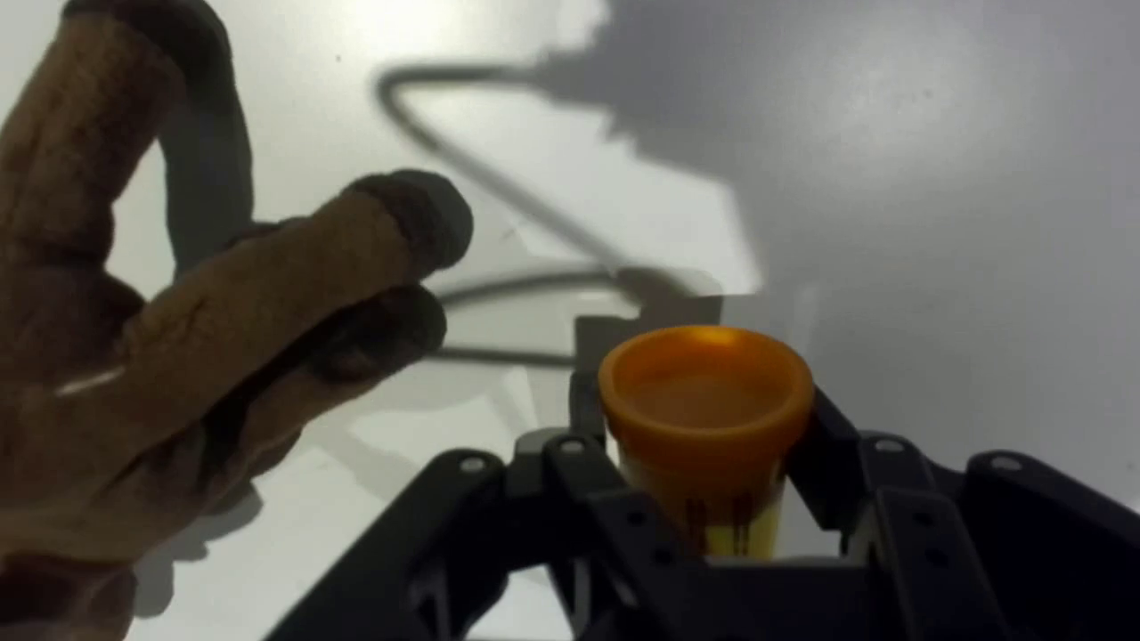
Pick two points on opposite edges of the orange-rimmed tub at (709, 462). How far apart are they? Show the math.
Actual size ≈ 4.1 cm
Edge pixels: (603, 407), (786, 459)
Size in pixels = √((786 − 603)² + (459 − 407)²) = 190 px
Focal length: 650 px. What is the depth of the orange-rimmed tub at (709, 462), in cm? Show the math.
Distance from the camera = focal length × actual size / size in pixels = 650 × 4.1 / 190 = 14.0 cm
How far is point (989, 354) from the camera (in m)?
0.216
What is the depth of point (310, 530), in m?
0.251
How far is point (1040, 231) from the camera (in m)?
0.199
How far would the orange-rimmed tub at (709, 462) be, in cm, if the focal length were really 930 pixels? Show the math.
Distance from the camera = focal length × actual size / size in pixels = 930 × 4.1 / 190 = 20.1 cm
